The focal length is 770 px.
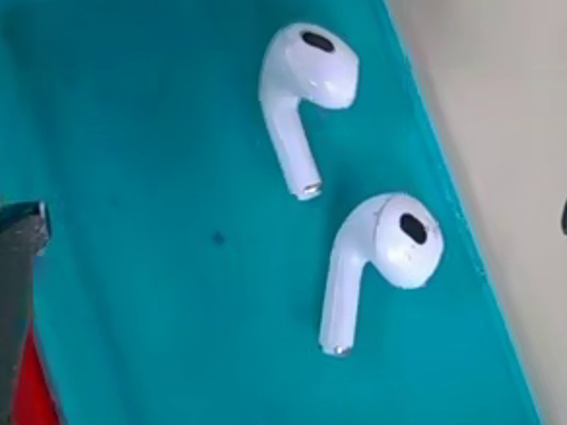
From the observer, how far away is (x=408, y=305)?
0.573 feet

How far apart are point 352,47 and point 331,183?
0.03m

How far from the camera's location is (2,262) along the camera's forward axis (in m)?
0.09

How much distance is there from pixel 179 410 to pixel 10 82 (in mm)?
84

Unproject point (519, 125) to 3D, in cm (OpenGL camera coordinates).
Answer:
(5.5, 2.0, -17.8)

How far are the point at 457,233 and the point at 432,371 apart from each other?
0.03 metres

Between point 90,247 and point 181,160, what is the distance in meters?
0.03

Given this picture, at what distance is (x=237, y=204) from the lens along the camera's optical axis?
0.18 metres

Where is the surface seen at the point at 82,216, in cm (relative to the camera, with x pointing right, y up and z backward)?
(-4.6, -0.1, -17.6)

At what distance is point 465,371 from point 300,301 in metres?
0.04

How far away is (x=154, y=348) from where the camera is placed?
6.90 inches

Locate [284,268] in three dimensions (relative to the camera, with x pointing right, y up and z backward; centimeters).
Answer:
(0.0, -1.3, -17.6)

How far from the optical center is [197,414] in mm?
175

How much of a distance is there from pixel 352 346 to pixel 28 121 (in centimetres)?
9.0

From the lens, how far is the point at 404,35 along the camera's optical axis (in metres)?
0.18

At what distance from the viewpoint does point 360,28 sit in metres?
0.17

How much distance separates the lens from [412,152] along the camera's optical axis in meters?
0.17

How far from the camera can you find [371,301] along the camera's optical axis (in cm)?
17.5
